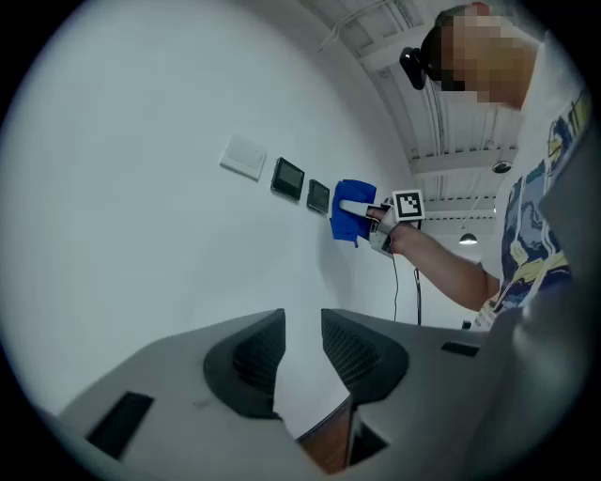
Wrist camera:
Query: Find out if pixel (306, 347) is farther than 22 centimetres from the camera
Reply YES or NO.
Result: YES
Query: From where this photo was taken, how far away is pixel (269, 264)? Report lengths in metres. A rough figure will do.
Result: The depth is 0.30 metres.
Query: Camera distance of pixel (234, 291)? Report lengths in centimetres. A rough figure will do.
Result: 25 centimetres from the camera.
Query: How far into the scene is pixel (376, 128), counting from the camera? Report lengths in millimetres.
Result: That's 929 millimetres.
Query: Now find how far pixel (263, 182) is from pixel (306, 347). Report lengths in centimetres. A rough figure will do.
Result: It's about 45 centimetres.
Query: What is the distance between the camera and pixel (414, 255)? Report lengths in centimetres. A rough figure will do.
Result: Approximately 25 centimetres.
